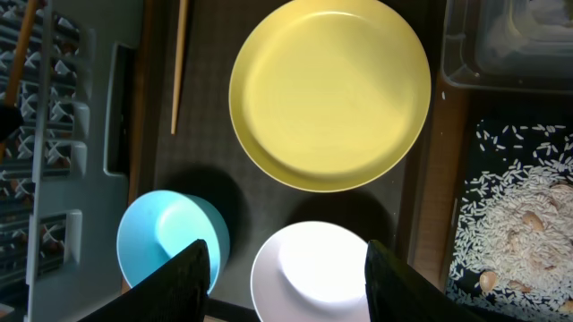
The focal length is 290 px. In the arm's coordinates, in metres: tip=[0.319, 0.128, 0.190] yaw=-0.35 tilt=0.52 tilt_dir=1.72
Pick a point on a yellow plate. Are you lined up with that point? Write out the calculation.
Yellow plate: at (331, 86)
Going straight down, the gripper lands at: (338, 199)
Offset right in the image ~ -0.006 m
Offset up in the image ~ 0.110 m
Image right, in the arm's axes = (cos(yaw), sin(yaw)) = (cos(-0.35), sin(-0.35)) = (0.939, -0.343)
Image up, in the arm's axes = (-sin(yaw), cos(yaw)) = (0.343, 0.939)
Move = offset right * image right + offset up * image up = -0.006 * (0.939, -0.343) + 0.110 * (0.343, 0.939) = (0.032, 0.105) m
Target = tip + move = (0.319, 0.128) + (0.032, 0.105) = (0.351, 0.233) m
Distance to move = sqrt(0.032**2 + 0.105**2) = 0.110 m
Lined up (within 0.02 m)? 0.110 >= 0.02, so no
